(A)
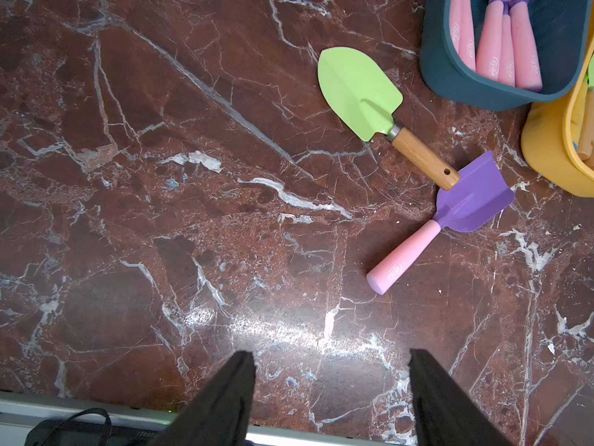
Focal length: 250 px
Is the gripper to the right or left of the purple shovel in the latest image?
left
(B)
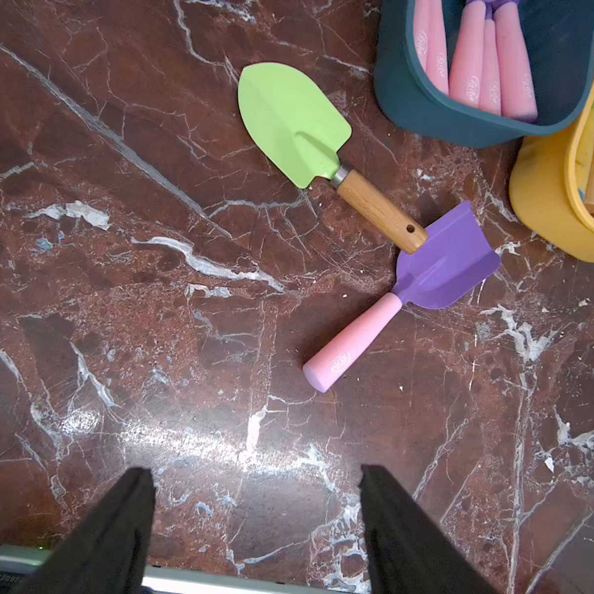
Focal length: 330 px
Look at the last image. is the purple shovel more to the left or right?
right
